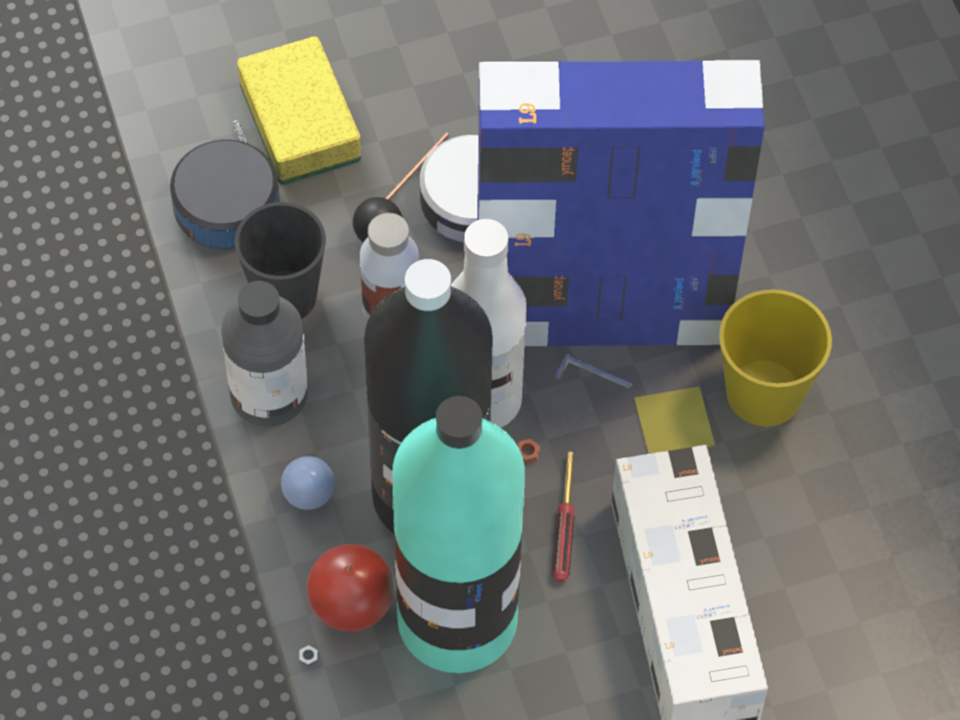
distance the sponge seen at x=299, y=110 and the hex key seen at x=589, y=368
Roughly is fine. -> 1 foot
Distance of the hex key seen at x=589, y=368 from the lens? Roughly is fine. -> 7 feet
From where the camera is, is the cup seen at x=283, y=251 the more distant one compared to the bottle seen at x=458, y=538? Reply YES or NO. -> YES
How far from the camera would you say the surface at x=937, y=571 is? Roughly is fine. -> 7 feet
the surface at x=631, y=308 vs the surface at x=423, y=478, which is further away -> the surface at x=631, y=308
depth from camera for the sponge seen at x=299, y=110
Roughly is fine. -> 7 feet
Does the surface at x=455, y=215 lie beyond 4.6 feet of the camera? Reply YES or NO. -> YES
